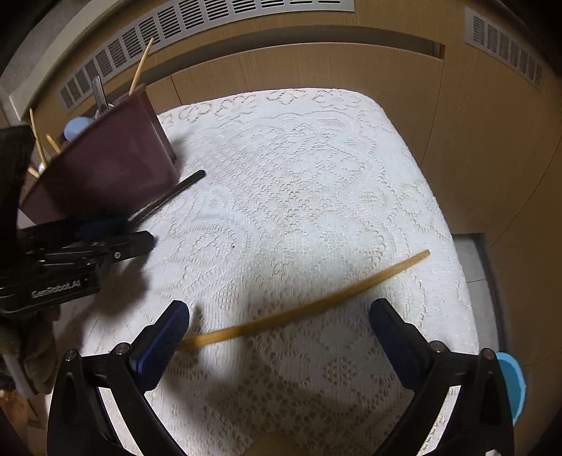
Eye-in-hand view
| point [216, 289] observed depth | 12.9 cm. |
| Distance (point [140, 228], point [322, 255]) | 16.4 cm. |
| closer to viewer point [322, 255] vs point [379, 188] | Point [322, 255]. |
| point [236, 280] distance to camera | 13.1 cm. |
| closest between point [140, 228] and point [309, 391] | Point [309, 391]. |
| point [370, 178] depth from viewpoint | 16.0 cm. |
